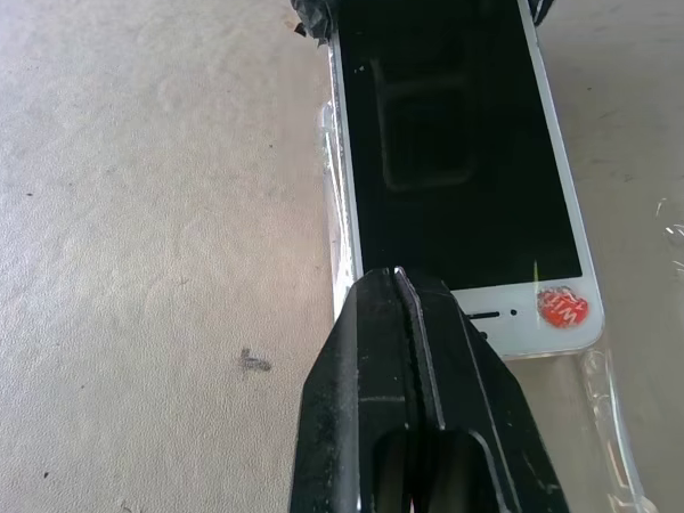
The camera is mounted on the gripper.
> How far away does the spot at pixel [415, 409] sit from the point where this was shot, in centimeters? Answer in JSON.
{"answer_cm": 5.8}
> depth of the spot at pixel [143, 97]
(Unit: centimeters) Answer in JSON.
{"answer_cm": 14.8}
> What distance separates the spot at pixel [57, 319] from the spot at pixel [602, 331], in centimeters? Answer in JSON.
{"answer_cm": 13.5}
> Of the spot at pixel [602, 331] and the spot at pixel [482, 341], which is a longer way from the camera? Answer in JSON.
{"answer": "spot at pixel [602, 331]"}
> how far away is the spot at pixel [39, 490] from the camera in this shot
(Unit: centimeters) Answer in JSON.
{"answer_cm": 10.1}
> camera to the spot at pixel [396, 151] distance pls
(Unit: centimeters) Answer in JSON.
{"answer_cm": 11.9}
> Based on this photo, what's the distance between the spot at pixel [143, 97] and the spot at pixel [39, 490], in centimeters? Answer in JSON.
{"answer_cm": 11.5}
